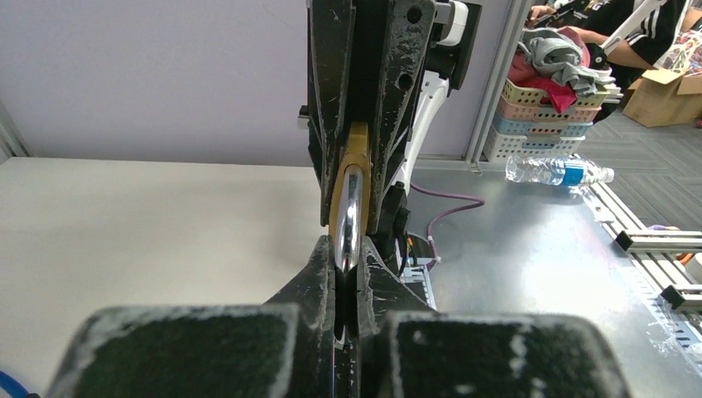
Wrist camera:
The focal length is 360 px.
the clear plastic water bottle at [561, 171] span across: 6.2 centimetres
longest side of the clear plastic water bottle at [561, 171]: 22.9 centimetres
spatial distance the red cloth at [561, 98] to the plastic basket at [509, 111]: 9.7 centimetres
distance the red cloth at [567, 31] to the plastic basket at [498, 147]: 31.1 centimetres
